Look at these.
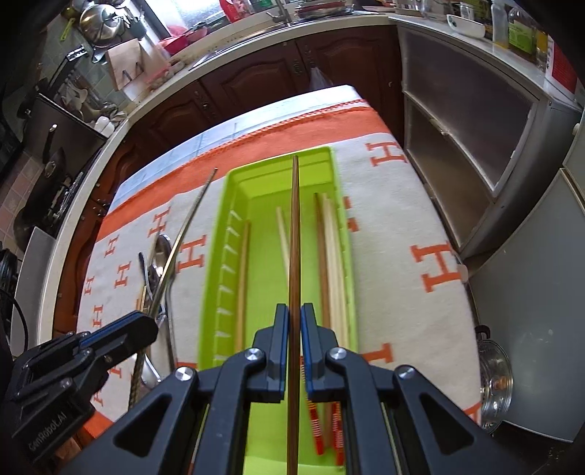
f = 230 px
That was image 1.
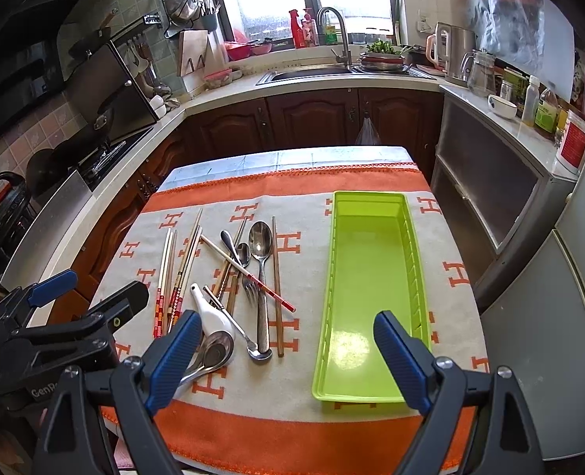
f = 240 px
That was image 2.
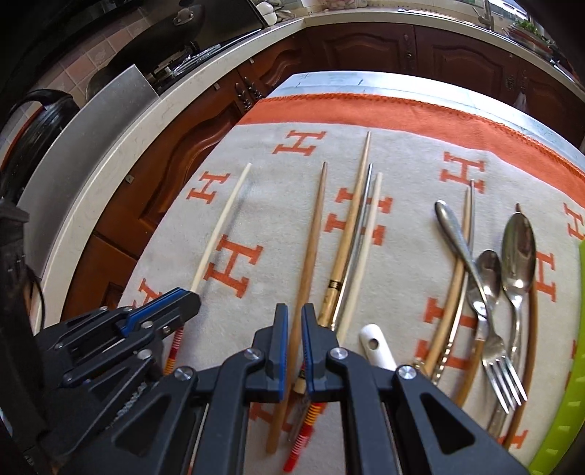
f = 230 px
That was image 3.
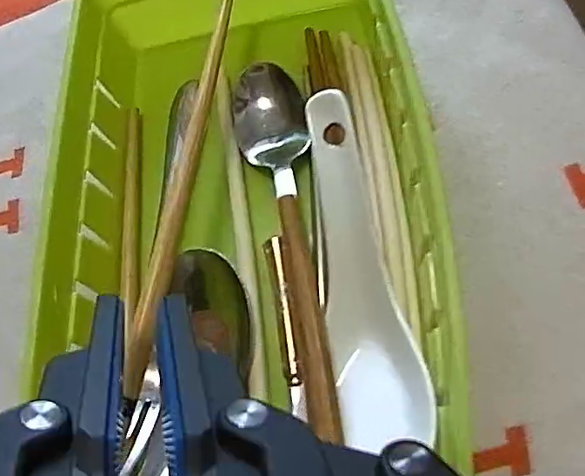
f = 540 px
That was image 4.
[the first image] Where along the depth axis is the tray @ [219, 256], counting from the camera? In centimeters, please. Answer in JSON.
{"answer_cm": 19.3}
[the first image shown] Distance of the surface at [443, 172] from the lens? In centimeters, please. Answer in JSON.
{"answer_cm": 63.0}
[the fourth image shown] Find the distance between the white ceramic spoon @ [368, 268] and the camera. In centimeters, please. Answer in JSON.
{"answer_cm": 14.9}
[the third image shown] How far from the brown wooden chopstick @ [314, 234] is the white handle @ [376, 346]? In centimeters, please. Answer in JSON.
{"answer_cm": 9.2}
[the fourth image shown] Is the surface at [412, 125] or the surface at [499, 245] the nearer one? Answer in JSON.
{"answer": "surface at [412, 125]"}
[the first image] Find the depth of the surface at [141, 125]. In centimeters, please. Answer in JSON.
{"answer_cm": 65.3}
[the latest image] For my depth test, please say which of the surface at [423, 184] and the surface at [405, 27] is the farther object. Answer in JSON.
{"answer": "surface at [405, 27]"}
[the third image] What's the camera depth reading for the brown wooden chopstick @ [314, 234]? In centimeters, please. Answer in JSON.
{"answer_cm": 16.7}
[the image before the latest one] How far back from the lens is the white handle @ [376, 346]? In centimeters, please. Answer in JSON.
{"answer_cm": 11.9}
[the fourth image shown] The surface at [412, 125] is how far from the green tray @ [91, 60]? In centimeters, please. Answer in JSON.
{"answer_cm": 12.2}
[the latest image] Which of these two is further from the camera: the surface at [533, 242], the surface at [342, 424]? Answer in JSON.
{"answer": "surface at [533, 242]"}
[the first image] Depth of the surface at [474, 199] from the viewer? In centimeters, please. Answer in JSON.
{"answer_cm": 48.7}
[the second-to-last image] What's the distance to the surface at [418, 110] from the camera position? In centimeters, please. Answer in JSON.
{"answer_cm": 20.2}
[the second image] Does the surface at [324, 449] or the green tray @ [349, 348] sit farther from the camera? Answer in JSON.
{"answer": "green tray @ [349, 348]"}
